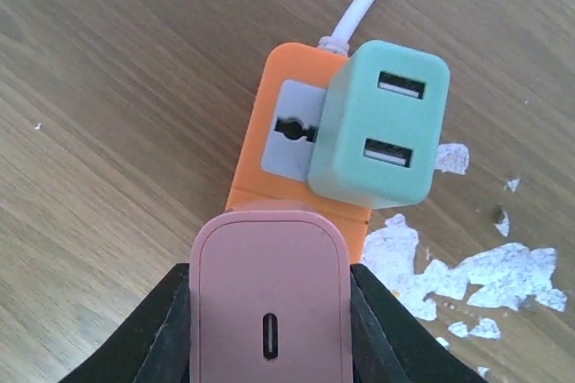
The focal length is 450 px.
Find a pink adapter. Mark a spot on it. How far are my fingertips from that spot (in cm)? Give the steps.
Where the fingertips would meet: pixel (269, 294), depth ~ 9.5 cm
Pink adapter: pixel (269, 277), depth ~ 8.0 cm
Forward = object depth - fingertip depth = 8.0 - 9.5 = -1.5 cm
Right of the fingertips ~ 0.0 cm
Down from the fingertips ~ -0.9 cm
Total distance = sqrt(forward**2 + right**2 + down**2) = sqrt((-1.5)**2 + 0.0**2 + (-0.9)**2) = 1.7 cm
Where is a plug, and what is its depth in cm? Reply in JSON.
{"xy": [377, 137], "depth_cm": 11.2}
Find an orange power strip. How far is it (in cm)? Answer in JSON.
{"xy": [292, 61], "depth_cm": 15.8}
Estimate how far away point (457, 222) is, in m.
0.186
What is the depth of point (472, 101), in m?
0.195
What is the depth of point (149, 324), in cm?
6.6
